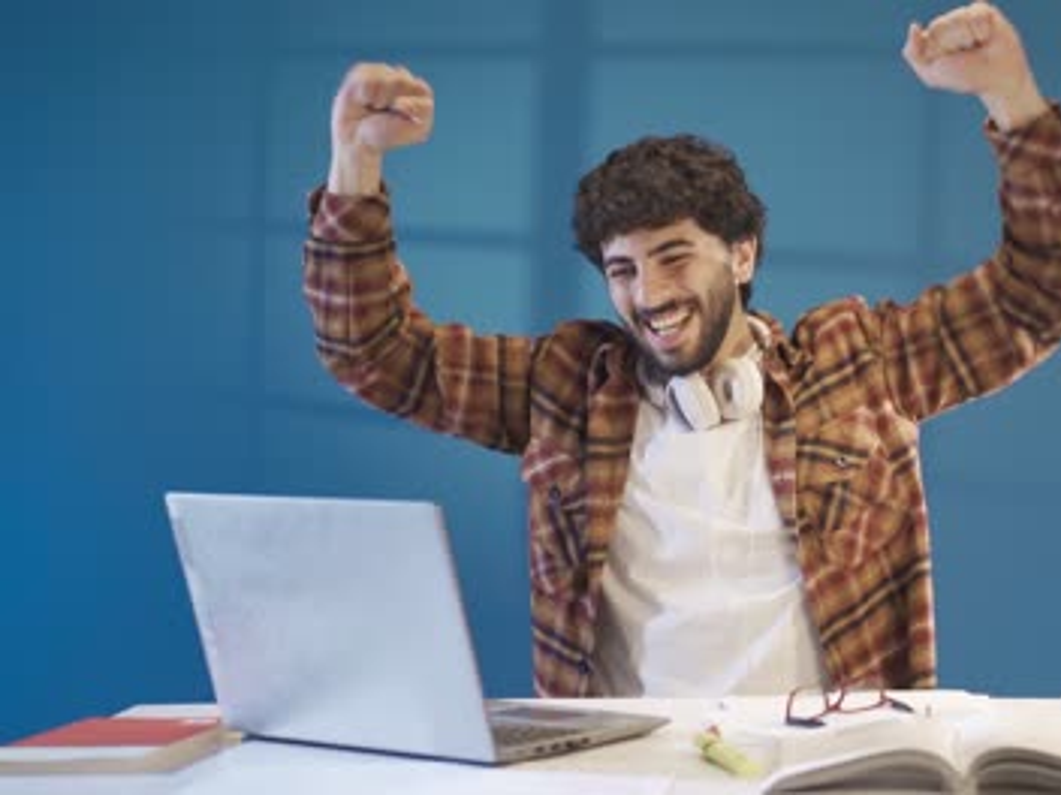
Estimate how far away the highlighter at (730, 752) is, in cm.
147.8
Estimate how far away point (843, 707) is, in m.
1.760
